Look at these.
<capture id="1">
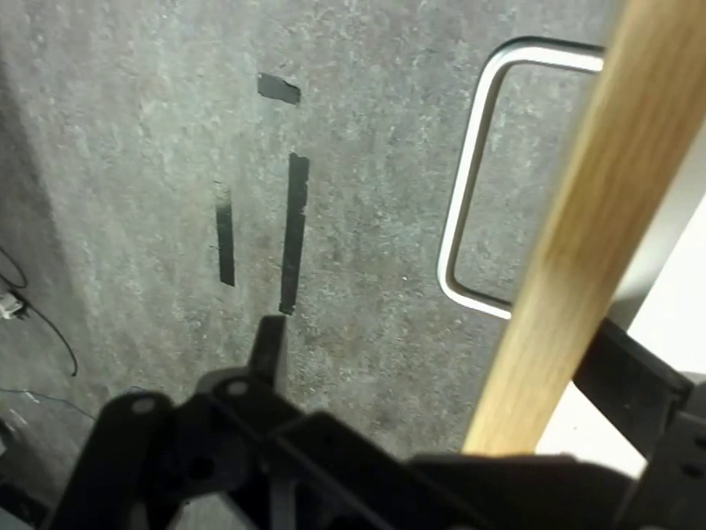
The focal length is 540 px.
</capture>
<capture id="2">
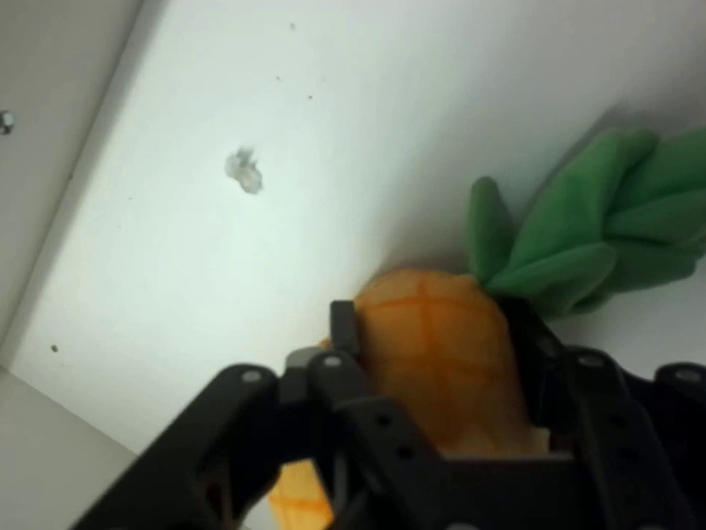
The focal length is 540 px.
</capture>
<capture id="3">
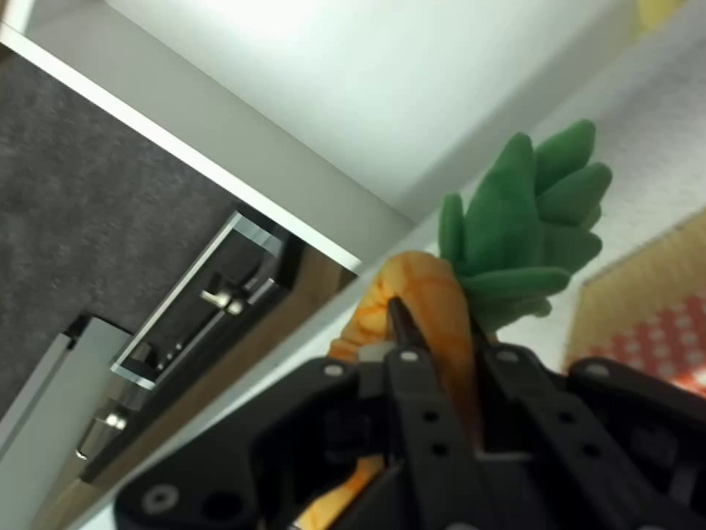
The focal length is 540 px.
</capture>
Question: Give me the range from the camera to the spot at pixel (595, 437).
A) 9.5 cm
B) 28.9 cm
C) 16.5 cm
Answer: A)

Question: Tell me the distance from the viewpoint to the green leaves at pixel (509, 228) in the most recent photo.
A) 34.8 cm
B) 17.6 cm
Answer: B)

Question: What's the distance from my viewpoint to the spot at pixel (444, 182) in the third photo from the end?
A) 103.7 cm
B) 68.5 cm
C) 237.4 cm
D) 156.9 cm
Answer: A)

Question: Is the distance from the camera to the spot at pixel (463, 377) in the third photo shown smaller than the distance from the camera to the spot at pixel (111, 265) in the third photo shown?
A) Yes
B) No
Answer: A)

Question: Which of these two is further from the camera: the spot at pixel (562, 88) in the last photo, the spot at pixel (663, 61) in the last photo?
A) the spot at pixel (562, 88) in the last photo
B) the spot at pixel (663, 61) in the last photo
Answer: A)

